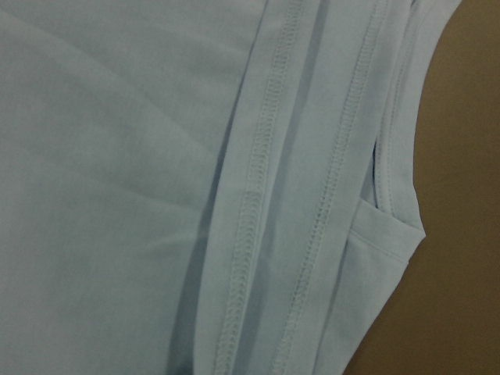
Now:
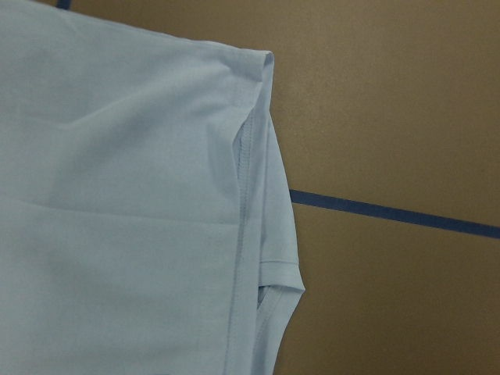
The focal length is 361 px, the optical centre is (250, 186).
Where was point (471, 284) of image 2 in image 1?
out of view
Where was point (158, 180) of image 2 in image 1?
out of view
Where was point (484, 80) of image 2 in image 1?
out of view
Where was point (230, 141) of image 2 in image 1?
out of view
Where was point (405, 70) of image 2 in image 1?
out of view
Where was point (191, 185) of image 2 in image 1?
out of view
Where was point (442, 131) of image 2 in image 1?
out of view
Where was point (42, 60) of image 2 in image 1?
out of view
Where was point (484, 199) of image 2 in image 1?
out of view
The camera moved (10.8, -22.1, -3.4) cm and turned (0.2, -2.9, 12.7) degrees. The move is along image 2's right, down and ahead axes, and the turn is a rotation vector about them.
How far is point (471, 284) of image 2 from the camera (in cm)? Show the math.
Match in image 1: out of view, so can't triangulate
Estimated depth ≈ 28.3 cm
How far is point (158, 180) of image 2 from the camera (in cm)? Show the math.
Match in image 1: out of view, so can't triangulate
Estimated depth ≈ 26.2 cm
